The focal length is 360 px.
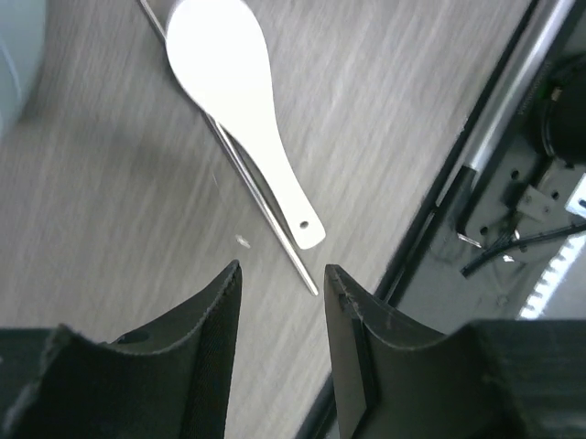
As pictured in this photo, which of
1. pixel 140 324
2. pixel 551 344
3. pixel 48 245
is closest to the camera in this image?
pixel 551 344

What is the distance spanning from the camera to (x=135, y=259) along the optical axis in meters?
0.197

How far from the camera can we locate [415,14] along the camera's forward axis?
191 mm

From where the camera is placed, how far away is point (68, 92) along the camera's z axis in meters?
0.164

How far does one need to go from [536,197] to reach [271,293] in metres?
0.184

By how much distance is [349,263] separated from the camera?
0.758ft

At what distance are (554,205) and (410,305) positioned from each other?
11.9cm

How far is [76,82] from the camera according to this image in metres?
0.164

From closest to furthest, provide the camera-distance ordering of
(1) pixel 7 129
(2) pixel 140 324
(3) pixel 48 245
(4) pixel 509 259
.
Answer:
(1) pixel 7 129 → (3) pixel 48 245 → (2) pixel 140 324 → (4) pixel 509 259

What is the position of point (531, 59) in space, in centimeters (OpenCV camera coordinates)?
(14.3, -9.8, 21.4)

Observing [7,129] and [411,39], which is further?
[411,39]

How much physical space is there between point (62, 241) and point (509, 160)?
26.4 centimetres

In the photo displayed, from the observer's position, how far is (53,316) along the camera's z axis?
19.5 centimetres

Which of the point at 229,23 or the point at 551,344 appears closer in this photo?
the point at 551,344

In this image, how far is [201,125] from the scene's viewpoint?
183 millimetres

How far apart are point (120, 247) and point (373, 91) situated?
16.3 centimetres

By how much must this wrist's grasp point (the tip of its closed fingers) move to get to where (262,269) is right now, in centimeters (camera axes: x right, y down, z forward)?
(-1.6, 1.1, 6.8)

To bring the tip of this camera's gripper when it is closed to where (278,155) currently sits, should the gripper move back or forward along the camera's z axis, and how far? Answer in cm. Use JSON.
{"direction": "forward", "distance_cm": 4.6}

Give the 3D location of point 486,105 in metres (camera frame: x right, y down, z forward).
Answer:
(0.119, -0.071, 0.220)

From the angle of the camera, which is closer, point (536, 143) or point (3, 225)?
point (3, 225)

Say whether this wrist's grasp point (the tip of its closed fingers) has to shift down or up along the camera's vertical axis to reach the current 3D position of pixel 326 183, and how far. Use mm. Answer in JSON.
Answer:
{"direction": "up", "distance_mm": 40}

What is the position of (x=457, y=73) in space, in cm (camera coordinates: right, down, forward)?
(9.5, -8.6, 20.8)

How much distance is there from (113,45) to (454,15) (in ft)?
0.583

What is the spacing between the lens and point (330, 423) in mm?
272

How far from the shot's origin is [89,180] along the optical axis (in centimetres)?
17.8

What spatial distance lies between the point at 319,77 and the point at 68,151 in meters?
0.131

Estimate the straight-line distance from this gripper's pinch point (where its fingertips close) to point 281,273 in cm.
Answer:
7.4
